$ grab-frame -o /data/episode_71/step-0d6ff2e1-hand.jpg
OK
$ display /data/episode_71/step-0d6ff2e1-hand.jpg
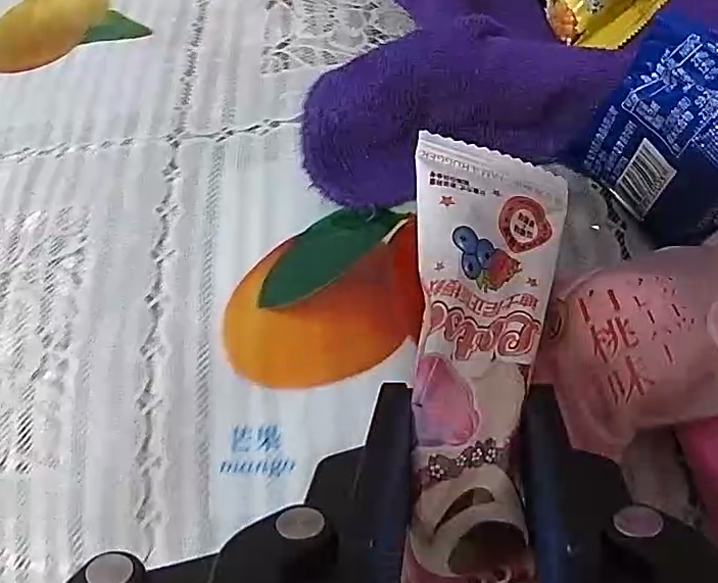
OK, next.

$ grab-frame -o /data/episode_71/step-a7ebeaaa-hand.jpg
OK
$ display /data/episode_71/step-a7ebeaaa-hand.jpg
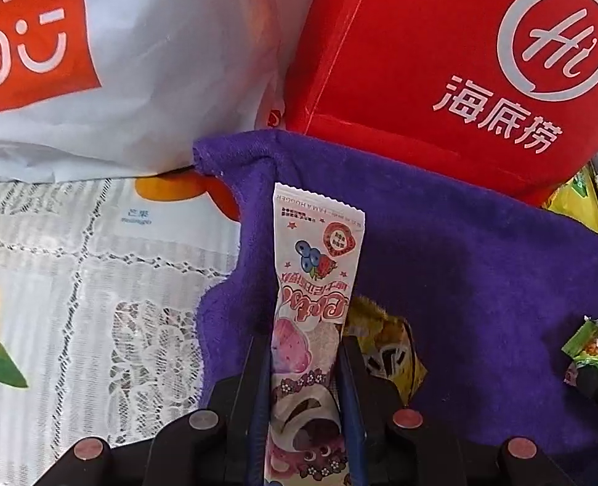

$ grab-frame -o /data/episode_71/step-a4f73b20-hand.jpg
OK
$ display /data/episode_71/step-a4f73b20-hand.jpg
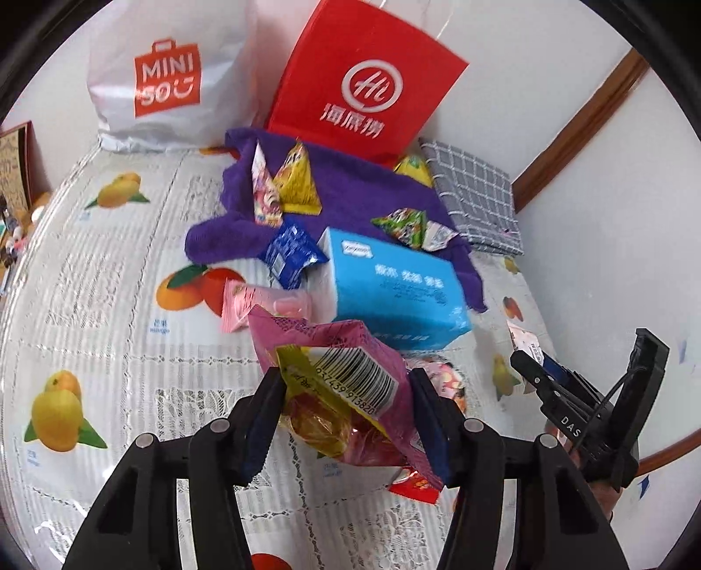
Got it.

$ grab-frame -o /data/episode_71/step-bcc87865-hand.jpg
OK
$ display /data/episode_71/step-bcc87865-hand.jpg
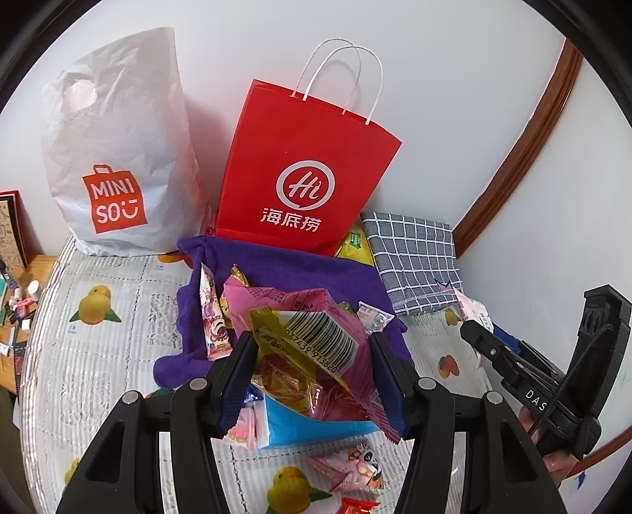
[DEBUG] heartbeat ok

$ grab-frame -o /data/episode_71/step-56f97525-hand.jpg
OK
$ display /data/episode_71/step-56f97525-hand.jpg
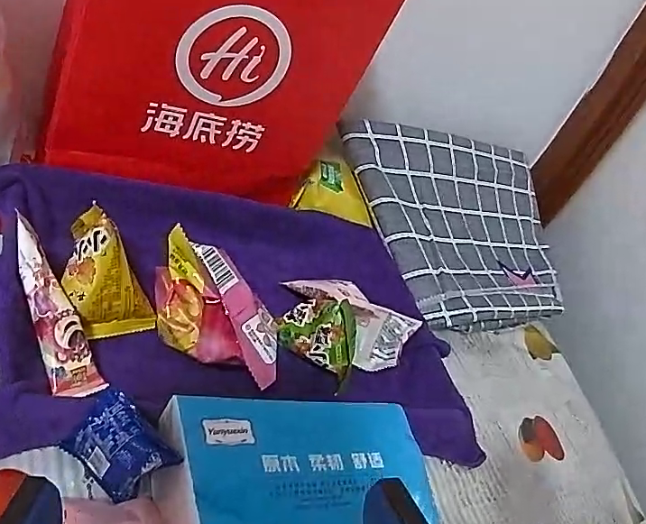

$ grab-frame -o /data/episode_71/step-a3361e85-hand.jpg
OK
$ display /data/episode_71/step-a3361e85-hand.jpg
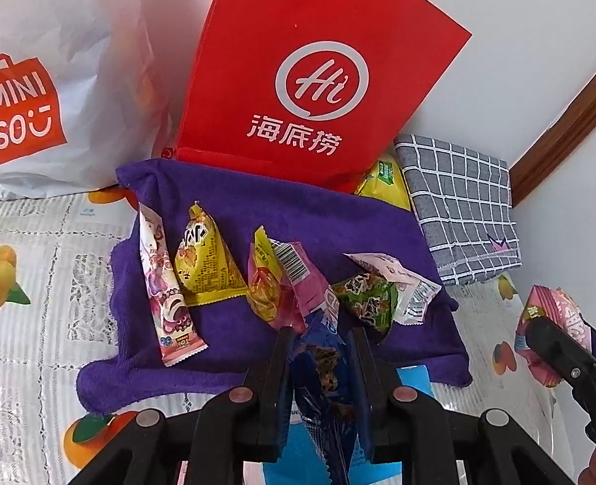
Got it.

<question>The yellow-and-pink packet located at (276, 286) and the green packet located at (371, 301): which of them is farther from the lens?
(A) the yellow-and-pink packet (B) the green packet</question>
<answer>B</answer>
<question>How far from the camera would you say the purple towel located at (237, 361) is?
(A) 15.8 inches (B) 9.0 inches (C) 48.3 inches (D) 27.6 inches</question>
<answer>B</answer>
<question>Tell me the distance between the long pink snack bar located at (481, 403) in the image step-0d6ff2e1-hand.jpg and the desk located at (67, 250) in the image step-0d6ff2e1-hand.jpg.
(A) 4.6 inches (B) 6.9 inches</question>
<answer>A</answer>
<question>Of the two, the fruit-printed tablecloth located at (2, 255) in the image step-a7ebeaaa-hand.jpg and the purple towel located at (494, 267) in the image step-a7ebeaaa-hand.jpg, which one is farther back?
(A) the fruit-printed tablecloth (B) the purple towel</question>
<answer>B</answer>
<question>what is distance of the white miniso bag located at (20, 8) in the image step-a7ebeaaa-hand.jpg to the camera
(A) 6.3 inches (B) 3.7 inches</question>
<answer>B</answer>
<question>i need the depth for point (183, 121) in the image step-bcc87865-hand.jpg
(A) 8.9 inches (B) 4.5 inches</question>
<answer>A</answer>
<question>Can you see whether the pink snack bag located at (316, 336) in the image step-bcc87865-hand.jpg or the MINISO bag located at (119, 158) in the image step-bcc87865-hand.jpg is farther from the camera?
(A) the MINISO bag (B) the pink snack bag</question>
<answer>A</answer>
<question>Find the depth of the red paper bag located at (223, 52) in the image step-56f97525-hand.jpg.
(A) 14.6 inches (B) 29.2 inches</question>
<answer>A</answer>
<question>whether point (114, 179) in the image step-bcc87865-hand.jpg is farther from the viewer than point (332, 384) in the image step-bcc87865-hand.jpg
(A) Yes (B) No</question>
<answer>A</answer>
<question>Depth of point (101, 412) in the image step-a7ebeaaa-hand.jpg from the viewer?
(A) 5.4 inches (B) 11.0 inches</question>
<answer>A</answer>
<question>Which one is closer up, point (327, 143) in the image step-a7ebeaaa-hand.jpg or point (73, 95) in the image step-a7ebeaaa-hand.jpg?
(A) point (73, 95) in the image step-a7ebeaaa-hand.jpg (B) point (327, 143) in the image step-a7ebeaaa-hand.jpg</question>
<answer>A</answer>
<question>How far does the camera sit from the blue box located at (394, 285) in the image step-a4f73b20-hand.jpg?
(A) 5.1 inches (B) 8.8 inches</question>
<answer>B</answer>
